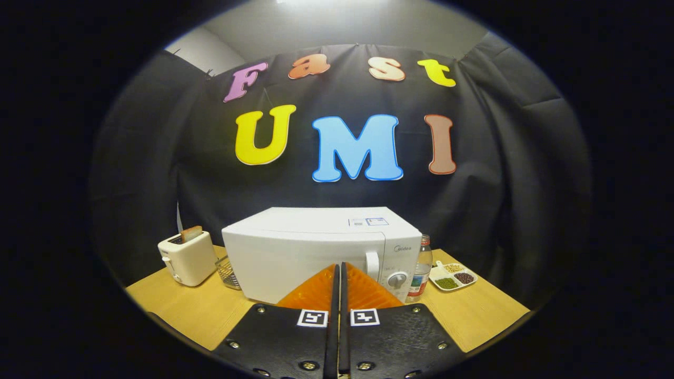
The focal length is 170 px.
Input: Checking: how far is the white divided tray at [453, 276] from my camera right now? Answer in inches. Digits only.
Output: 15.2
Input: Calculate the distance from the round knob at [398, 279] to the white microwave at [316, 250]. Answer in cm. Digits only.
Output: 16.6
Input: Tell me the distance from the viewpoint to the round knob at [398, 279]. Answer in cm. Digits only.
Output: 27.3
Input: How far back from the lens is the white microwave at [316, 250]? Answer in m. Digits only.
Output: 0.278
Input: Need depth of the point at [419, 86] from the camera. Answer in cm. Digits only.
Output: 60.7
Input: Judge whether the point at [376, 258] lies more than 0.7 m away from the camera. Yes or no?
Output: No
